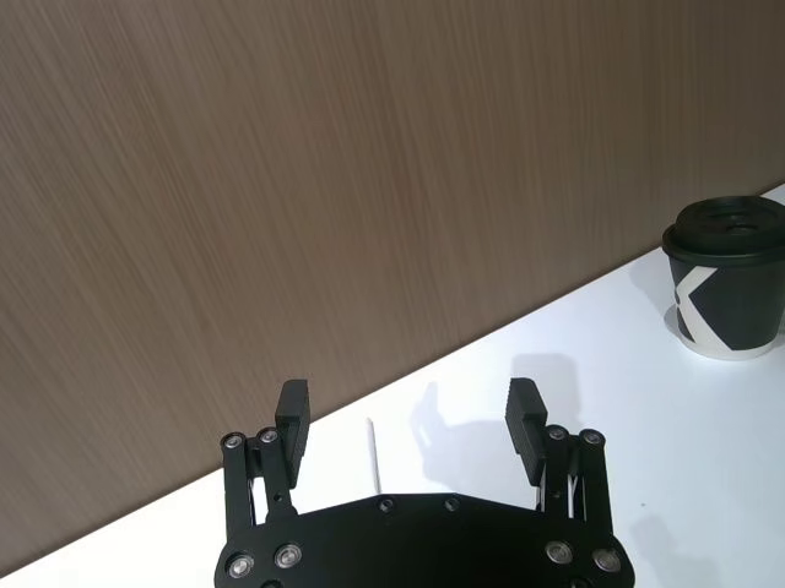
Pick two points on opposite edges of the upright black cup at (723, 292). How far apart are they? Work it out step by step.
Physical size ≈ 12.5 cm
Edges: (723, 197), (723, 359)
Size in the image = 359 − 197 = 162 px
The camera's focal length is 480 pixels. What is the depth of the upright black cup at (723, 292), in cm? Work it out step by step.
Depth = focal length × physical size / size in the image = 480 × 12.5 / 162 = 37.0 cm
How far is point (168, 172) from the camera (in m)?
0.329
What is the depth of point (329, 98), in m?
0.361
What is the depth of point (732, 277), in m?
0.332
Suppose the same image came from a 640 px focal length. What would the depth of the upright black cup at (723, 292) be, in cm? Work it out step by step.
Depth = focal length × physical size / size in the image = 640 × 12.5 / 162 = 49.4 cm
